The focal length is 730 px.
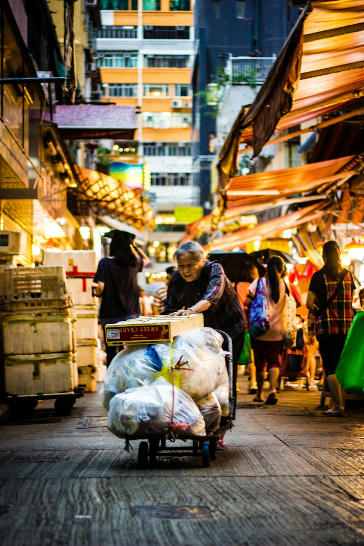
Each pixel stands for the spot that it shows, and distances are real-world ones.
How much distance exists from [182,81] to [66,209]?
200 ft

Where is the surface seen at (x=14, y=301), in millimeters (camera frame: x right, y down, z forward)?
(-1965, 330, 8531)

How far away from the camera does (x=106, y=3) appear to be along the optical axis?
78125mm

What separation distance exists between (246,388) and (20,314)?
5369mm

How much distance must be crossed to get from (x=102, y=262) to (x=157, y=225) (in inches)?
2595

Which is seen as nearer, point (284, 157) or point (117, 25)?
point (284, 157)

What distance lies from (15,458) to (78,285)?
5552 millimetres

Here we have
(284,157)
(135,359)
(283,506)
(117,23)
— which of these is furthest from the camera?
(117,23)

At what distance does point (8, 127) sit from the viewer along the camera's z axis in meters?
11.3

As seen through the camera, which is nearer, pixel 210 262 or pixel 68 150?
pixel 210 262

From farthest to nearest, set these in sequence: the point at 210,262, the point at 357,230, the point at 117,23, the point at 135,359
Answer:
the point at 117,23 > the point at 357,230 > the point at 210,262 > the point at 135,359

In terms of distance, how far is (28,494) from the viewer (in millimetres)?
4559

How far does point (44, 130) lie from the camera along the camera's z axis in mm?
16062

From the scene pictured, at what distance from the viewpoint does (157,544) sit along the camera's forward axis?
351cm

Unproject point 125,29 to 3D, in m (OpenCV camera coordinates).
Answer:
(-6.18, -26.59, 79.69)

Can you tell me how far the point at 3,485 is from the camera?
4.82 m

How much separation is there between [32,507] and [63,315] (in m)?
4.51

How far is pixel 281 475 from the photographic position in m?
5.10

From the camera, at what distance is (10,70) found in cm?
1293

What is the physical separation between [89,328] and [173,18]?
239 feet

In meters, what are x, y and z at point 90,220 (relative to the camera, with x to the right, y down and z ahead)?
(-3.62, -2.09, 28.97)

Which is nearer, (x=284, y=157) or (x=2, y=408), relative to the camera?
(x=2, y=408)

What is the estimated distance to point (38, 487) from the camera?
15.6 feet
